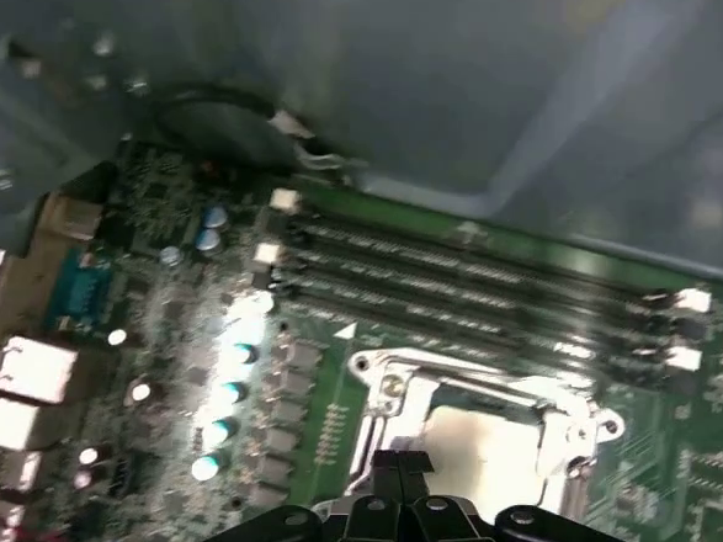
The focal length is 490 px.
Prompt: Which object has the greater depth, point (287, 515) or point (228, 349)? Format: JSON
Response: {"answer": "point (228, 349)"}

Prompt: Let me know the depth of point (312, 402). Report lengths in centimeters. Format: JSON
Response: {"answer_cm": 18.1}

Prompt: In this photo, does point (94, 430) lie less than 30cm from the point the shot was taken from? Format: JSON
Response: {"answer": true}

